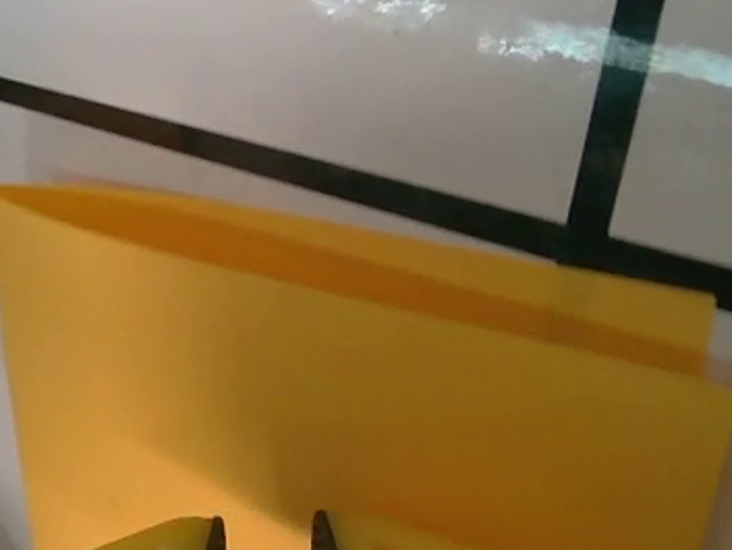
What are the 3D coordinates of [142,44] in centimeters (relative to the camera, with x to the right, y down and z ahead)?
(-2.9, -3.0, 10.4)

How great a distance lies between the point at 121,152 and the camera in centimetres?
11.0

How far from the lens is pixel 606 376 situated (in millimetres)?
81

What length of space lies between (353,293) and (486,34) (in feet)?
0.105

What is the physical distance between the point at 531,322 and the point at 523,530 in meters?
0.023

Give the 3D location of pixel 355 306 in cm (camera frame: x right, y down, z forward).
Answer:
(-0.1, 0.4, 9.4)

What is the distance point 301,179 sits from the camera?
0.096 m

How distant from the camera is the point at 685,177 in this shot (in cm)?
7.5

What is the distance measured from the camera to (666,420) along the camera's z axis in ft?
0.261

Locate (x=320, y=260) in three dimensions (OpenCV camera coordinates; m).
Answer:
(-0.006, -0.002, 0.097)

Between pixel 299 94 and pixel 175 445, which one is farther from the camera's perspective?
pixel 175 445

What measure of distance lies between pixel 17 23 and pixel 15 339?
0.168 feet

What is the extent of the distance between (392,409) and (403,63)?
0.038 m

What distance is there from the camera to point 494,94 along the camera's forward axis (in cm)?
8.2

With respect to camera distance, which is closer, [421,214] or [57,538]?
[421,214]

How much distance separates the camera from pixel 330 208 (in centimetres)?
9.5

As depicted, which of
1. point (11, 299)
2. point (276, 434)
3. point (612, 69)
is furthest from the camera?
point (11, 299)

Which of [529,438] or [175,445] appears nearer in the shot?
[529,438]

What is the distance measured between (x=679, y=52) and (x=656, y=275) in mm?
20

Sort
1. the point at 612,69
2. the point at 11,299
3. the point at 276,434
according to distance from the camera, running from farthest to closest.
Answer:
1. the point at 11,299
2. the point at 276,434
3. the point at 612,69

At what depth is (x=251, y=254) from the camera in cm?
10.2

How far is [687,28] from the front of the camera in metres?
0.072
